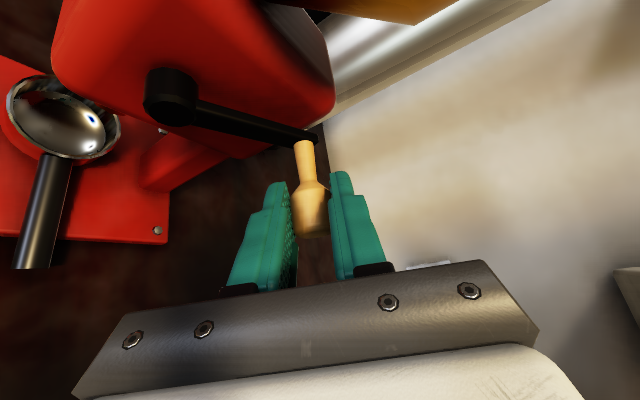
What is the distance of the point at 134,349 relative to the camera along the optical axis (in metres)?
0.060

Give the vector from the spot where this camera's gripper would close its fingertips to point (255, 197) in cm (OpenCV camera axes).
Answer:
(-9.6, -0.3, 25.5)

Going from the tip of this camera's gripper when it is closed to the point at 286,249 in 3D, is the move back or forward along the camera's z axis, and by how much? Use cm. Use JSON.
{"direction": "back", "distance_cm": 3.6}

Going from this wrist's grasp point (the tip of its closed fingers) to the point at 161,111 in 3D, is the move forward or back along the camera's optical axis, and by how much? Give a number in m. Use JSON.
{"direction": "back", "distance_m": 0.041}

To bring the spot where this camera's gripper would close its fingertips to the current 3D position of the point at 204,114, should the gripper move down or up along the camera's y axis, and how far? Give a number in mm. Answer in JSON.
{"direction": "up", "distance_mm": 38}

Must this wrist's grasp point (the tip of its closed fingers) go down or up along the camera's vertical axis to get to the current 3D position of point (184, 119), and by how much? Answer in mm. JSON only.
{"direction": "up", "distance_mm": 35}

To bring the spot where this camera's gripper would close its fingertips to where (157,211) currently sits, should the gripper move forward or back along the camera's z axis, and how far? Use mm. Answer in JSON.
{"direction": "forward", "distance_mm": 111}

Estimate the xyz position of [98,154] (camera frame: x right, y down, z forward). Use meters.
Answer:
(-0.175, -0.036, 0.207)

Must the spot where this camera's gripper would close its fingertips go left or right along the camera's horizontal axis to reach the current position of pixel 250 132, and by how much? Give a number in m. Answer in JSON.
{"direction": "left", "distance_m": 0.032}

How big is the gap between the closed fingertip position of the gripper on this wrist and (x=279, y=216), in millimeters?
40

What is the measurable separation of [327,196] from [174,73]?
8.8 centimetres

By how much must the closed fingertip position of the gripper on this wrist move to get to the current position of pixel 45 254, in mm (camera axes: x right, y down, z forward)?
(-182, 38, 24)

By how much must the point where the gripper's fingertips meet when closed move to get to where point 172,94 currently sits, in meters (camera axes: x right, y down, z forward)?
(-0.056, -0.042, -0.046)

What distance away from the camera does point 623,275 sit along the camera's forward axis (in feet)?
1.106

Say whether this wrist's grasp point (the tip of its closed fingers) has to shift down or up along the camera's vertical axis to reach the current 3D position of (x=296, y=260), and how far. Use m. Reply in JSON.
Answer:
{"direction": "down", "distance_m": 0.030}

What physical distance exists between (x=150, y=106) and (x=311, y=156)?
7.9 cm

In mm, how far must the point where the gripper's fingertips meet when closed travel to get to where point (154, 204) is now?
197

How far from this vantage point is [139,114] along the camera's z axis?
140 mm

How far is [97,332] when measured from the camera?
0.209 metres
